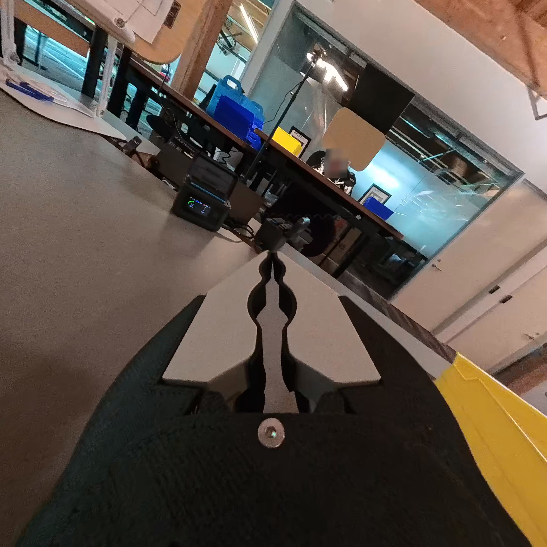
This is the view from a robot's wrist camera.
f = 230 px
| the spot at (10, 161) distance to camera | 0.225 m |
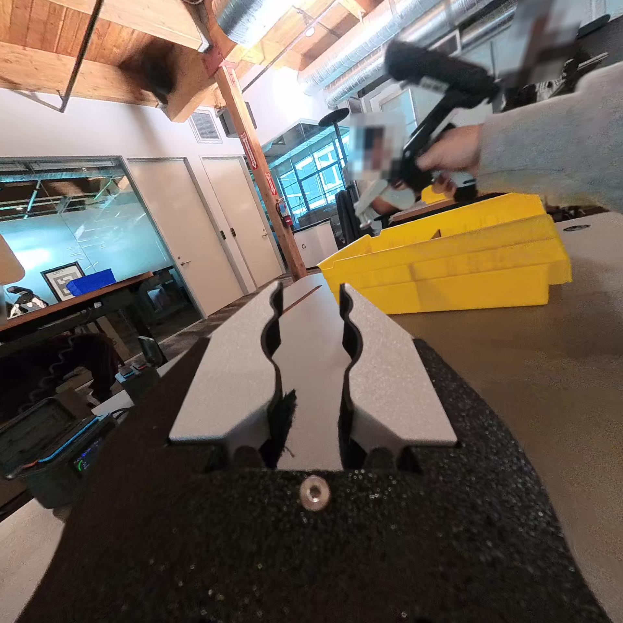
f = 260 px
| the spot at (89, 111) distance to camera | 3.198 m |
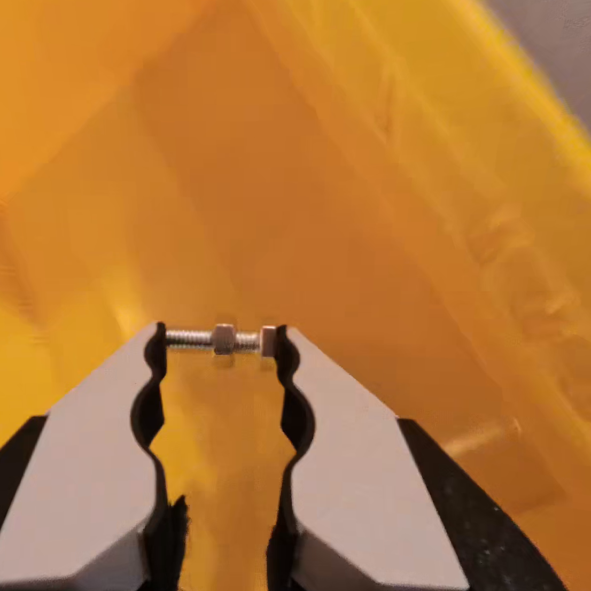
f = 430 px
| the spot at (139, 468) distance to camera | 0.072 m |
